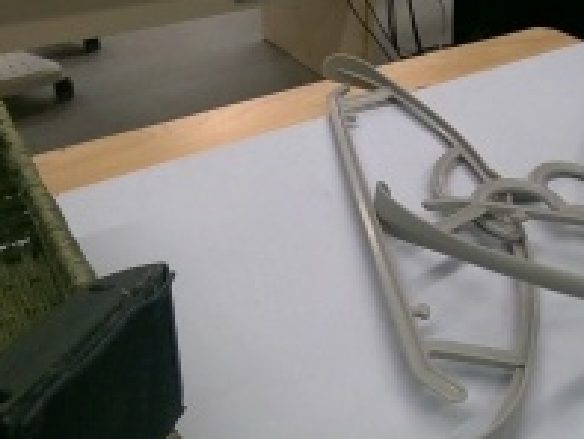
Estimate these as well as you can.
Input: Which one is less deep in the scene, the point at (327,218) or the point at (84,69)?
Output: point at (327,218)
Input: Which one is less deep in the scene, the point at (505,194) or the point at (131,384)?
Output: point at (131,384)
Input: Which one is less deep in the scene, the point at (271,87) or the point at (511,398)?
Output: point at (511,398)
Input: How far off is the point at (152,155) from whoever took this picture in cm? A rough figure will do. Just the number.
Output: 52
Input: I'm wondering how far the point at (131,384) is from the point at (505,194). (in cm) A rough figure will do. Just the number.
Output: 37
